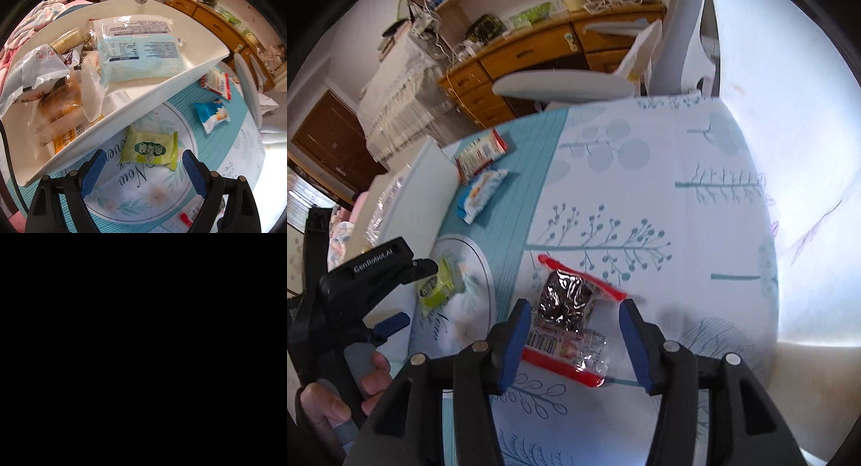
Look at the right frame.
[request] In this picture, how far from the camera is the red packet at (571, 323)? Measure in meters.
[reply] 0.152m
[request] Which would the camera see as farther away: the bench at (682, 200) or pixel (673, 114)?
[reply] pixel (673, 114)
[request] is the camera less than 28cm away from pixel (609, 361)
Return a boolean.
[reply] true
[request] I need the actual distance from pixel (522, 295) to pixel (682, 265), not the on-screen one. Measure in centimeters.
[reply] 13.4cm
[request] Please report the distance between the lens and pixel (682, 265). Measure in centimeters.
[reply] 15.1cm
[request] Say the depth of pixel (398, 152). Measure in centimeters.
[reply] 129.4cm
